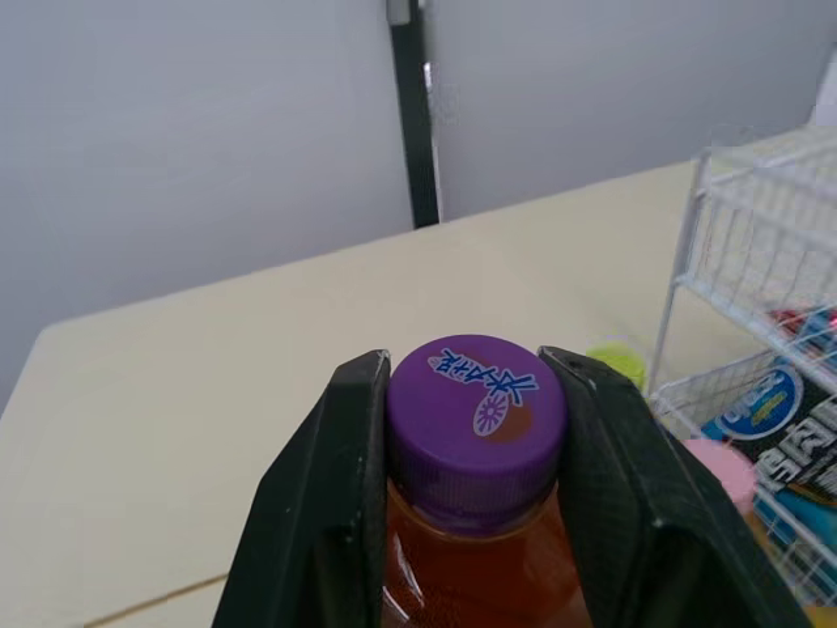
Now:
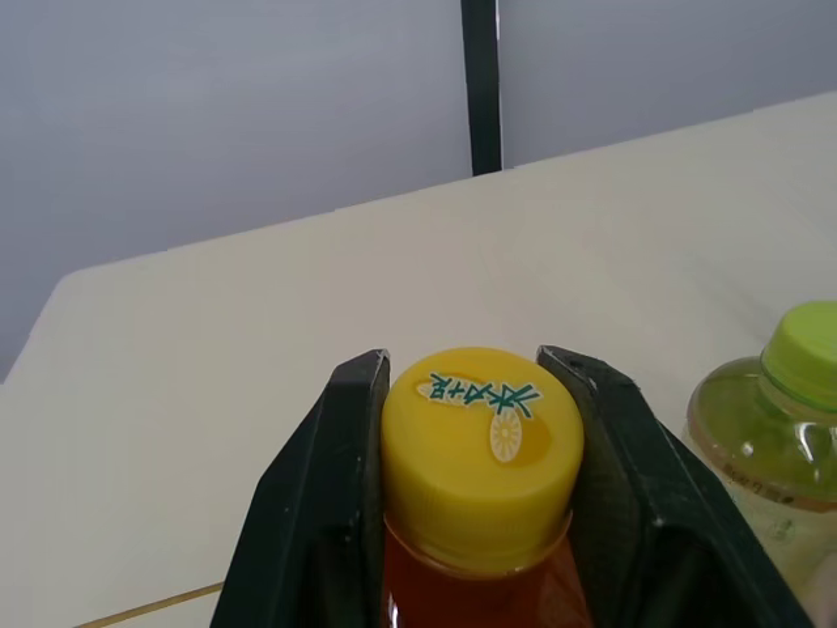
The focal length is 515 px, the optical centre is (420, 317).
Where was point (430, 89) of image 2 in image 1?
[375, 156]
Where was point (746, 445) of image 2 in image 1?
hidden
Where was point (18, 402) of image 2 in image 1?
[14, 444]
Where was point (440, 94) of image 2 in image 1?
[383, 160]
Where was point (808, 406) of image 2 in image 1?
hidden
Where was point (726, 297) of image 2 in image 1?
[607, 333]
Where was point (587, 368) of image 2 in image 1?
on the gripper
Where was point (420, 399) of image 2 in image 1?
moved
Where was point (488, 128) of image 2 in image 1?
[426, 188]
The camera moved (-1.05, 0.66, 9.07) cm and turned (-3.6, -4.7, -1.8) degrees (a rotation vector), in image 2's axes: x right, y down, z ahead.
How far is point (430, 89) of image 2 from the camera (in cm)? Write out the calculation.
In image 1: (375, 156)
Lens distortion: small
Corrected for the turn = (375, 156) rotated by (3.6, 4.7, 1.8) degrees = (423, 120)
Shift in y = 120 - 89 = 31 px
Pixels from centre = 120 - 317 = -197 px
Depth = (focal length * move down - pixels from centre * move ahead) / shift = (515 * 0.66 - (-197) * 9.07) / 31 = (339.9 - (-1786.79)) / 31 = 2126.69 / 31 = 68.6 cm
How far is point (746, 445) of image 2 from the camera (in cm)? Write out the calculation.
In image 1: hidden, so can't triangulate
Estimated depth ~ 15.0 cm
